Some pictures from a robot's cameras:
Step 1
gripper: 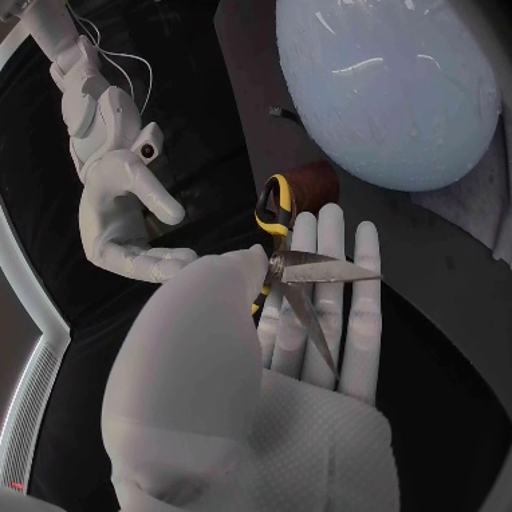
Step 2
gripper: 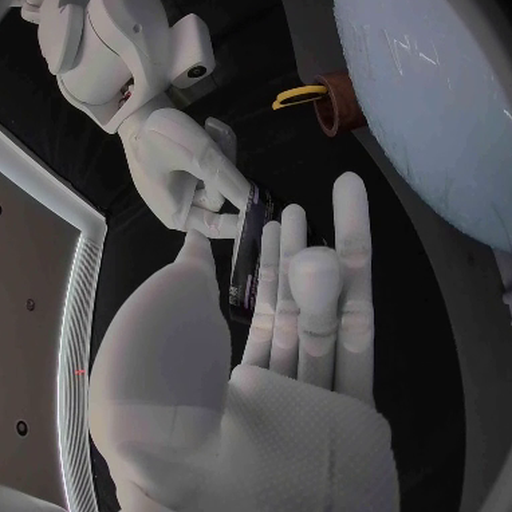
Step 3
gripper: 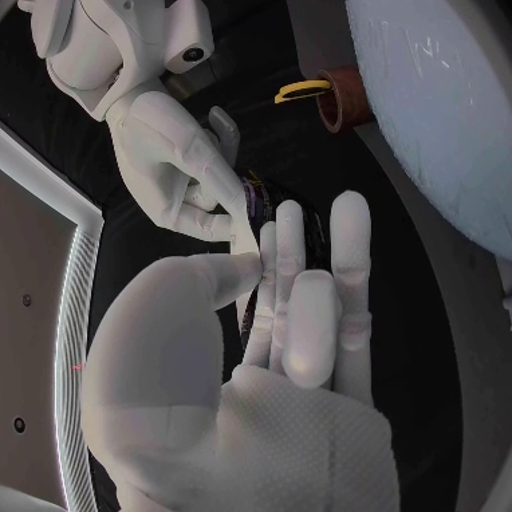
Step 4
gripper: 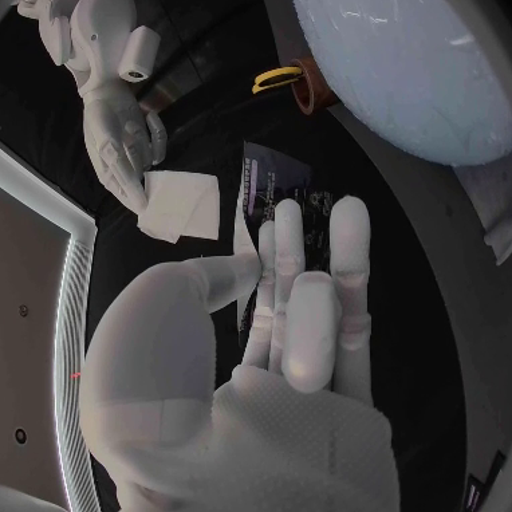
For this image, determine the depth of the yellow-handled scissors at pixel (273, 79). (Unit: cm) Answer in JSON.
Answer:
{"value_cm": 24.6}
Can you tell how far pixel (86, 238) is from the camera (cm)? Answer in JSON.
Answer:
{"value_cm": 108.1}
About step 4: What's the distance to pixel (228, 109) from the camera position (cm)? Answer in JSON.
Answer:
{"value_cm": 95.3}
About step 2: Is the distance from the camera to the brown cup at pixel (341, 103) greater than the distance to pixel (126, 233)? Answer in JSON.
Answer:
{"value": false}
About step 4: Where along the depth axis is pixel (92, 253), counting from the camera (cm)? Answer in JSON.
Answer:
{"value_cm": 109.8}
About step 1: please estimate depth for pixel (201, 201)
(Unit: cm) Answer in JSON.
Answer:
{"value_cm": 109.3}
